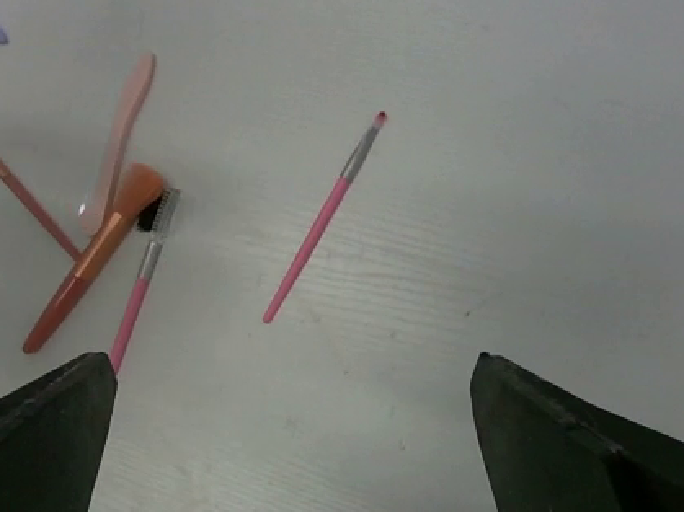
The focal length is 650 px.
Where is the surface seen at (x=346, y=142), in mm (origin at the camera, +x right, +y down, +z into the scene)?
(2, -56, 324)

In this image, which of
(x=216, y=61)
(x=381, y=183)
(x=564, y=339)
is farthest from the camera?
(x=216, y=61)

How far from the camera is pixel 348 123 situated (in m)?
0.325

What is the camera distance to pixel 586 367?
0.963 feet

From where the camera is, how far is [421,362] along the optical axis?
11.90 inches

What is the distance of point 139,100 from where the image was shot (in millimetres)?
341

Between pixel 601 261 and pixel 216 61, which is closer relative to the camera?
pixel 601 261

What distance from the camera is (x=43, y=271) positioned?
0.332 meters

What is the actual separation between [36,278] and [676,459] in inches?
12.67

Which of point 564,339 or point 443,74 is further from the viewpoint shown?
point 443,74

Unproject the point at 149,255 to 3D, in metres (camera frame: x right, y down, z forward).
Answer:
(-0.099, 0.000, 0.325)

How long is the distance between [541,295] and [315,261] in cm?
10.6

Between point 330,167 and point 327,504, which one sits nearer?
point 327,504

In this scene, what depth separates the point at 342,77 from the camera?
330 mm

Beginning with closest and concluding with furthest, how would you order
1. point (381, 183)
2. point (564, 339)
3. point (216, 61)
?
point (564, 339)
point (381, 183)
point (216, 61)

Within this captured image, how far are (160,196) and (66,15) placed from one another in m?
0.126

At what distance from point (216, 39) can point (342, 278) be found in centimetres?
14.5

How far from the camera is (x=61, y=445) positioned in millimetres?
114

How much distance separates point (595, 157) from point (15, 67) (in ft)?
1.024

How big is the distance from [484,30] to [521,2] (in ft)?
0.073

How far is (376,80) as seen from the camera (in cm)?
32.7

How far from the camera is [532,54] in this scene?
32.0 cm

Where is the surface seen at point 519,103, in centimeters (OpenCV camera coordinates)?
(8.4, -7.3, 31.7)
